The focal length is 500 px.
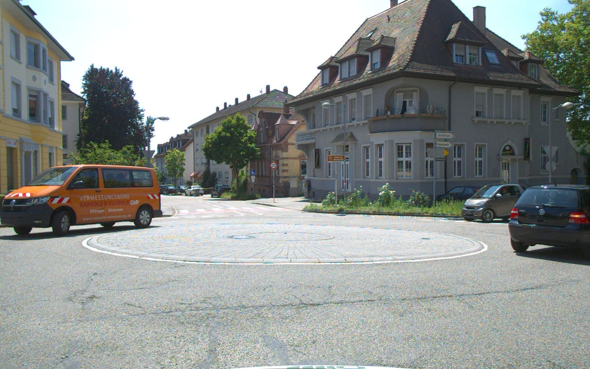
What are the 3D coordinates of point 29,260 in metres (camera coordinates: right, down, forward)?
(-5.04, 1.40, 9.24)

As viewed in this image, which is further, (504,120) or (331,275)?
(504,120)

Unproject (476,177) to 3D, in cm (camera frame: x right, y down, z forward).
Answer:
(1229, -24, 3457)

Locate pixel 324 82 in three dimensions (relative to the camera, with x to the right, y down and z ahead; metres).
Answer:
(2.13, -8.15, 42.74)

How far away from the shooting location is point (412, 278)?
7459 millimetres

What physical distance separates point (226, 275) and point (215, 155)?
4724 centimetres

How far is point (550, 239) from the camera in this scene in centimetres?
970

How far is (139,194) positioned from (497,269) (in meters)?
11.5

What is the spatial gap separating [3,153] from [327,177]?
22.9m

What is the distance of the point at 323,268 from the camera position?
26.3 ft

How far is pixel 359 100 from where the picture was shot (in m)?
36.2

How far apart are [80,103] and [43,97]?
61.4ft

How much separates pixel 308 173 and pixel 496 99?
58.5 feet

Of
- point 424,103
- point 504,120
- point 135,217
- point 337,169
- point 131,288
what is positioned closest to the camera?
point 131,288

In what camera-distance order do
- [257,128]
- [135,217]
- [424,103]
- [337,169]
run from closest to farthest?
[135,217] < [424,103] < [337,169] < [257,128]

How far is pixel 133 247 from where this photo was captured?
406 inches

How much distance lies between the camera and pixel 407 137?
1248 inches

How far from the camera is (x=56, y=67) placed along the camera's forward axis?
40.7 m

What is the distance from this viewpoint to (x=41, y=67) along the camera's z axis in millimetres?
33940

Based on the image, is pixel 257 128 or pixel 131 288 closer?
pixel 131 288

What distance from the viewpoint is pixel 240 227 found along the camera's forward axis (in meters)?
15.8

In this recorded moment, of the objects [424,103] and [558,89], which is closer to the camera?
[424,103]

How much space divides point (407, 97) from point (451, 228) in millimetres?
18080
